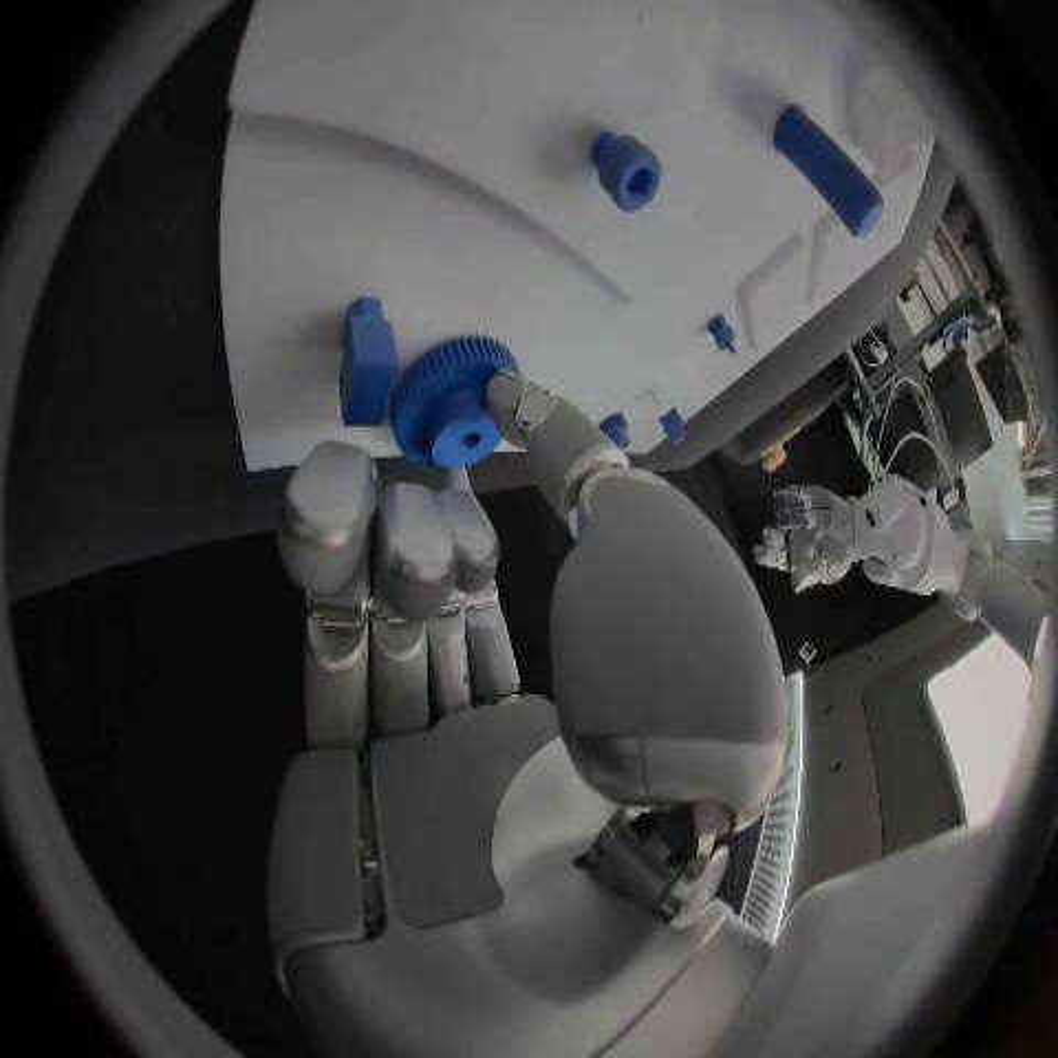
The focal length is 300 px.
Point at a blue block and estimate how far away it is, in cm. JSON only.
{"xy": [369, 360], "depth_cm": 6.1}
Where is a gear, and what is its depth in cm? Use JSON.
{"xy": [457, 402], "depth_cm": 10.8}
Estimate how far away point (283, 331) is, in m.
0.063
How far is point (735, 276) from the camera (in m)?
0.115
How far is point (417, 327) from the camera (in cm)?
8.9
